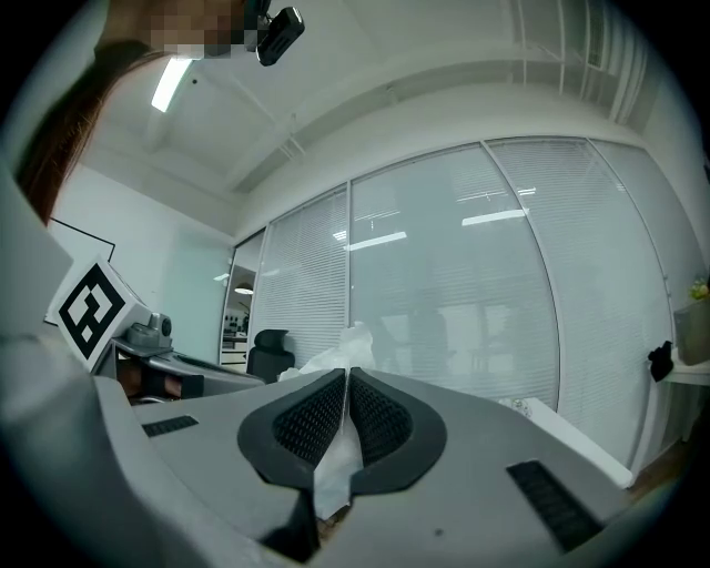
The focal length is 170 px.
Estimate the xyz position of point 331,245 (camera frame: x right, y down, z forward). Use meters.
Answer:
(-0.168, -0.272, 1.178)

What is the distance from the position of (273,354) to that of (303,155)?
2265 mm

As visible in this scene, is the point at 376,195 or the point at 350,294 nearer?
the point at 350,294

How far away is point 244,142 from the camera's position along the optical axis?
5.331 ft

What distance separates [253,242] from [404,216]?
1.899m

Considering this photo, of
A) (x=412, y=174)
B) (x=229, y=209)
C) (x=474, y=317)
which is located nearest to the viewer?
(x=474, y=317)

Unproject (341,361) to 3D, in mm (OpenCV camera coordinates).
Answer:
(-10, 56, 114)

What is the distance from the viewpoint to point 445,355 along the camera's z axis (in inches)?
26.34

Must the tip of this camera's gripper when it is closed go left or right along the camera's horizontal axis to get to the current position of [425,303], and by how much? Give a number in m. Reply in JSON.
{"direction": "right", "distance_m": 0.351}

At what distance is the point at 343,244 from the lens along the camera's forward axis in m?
1.126

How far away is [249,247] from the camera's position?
78.24 inches

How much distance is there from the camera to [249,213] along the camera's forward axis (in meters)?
2.107

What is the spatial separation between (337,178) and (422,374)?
157.1cm

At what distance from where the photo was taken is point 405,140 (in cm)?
110.1

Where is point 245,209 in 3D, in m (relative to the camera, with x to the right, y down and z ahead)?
(-1.713, -1.175, 2.244)

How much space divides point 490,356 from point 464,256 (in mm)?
477

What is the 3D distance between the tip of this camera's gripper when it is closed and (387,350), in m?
0.775

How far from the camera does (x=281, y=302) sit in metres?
1.279

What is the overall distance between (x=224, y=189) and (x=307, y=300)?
2.565 m

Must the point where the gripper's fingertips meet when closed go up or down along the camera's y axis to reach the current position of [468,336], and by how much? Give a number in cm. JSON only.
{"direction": "down", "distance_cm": 18.2}

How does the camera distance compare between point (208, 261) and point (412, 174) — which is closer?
point (412, 174)

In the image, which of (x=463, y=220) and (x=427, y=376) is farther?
(x=463, y=220)

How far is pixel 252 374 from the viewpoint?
1.024 meters

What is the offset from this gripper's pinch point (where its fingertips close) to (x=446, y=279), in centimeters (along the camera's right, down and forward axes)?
(45.3, -7.6, 64.9)

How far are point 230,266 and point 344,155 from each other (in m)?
2.013

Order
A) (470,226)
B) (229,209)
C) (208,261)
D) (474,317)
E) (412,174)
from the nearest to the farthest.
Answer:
(474,317) → (470,226) → (412,174) → (208,261) → (229,209)

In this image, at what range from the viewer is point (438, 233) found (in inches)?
32.49
